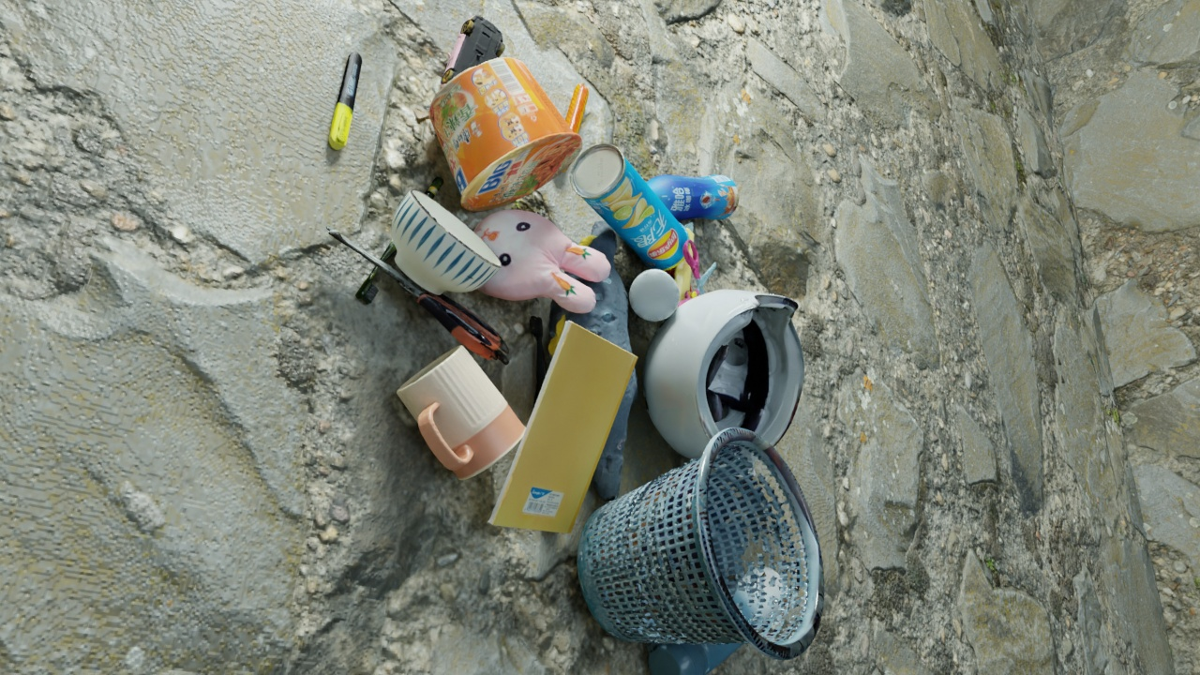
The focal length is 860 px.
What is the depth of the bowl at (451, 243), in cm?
86.0
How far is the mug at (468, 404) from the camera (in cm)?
82.2
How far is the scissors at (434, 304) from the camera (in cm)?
84.6
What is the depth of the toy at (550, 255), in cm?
94.0
